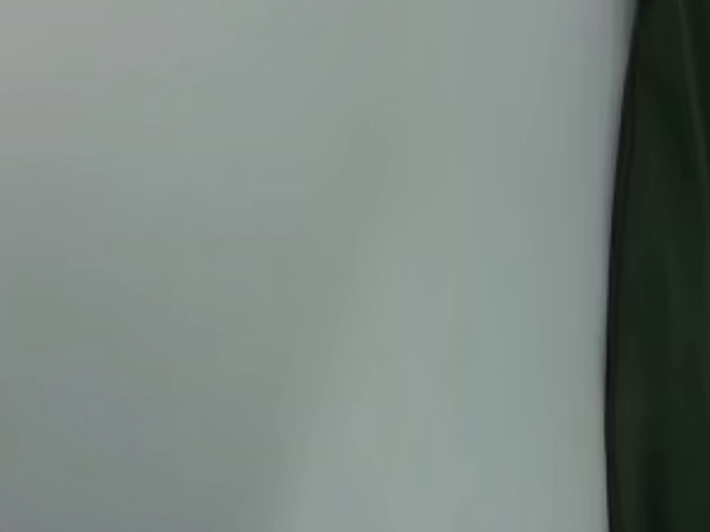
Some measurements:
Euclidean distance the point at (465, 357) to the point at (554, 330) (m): 0.039
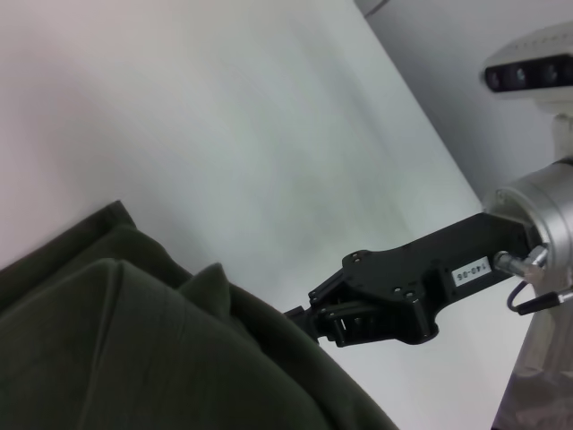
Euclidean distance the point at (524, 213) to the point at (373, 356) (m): 0.179
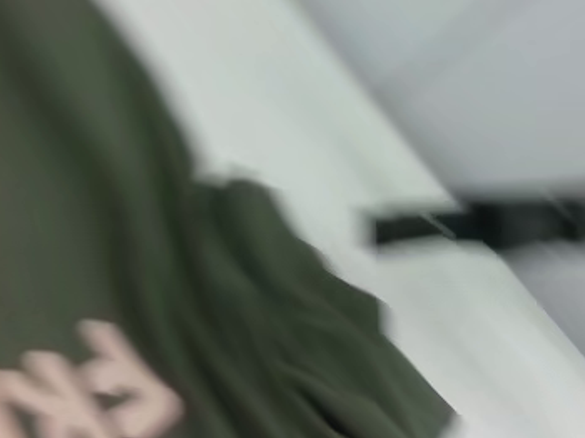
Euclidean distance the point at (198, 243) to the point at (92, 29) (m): 0.134
